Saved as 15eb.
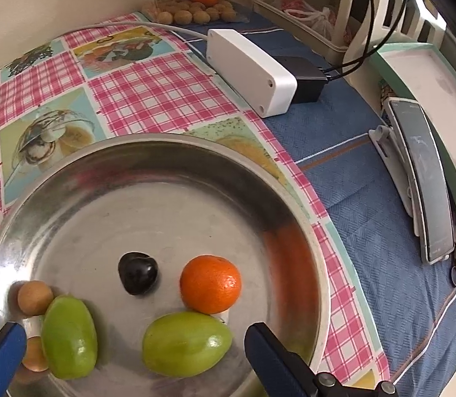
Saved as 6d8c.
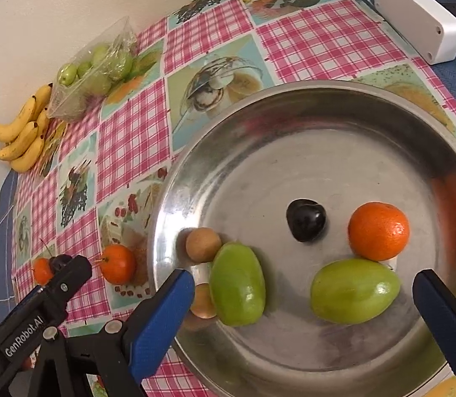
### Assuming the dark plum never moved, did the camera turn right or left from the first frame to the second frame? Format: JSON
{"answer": "left"}

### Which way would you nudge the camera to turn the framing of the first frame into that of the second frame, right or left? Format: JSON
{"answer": "left"}

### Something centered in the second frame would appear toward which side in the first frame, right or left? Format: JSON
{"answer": "left"}

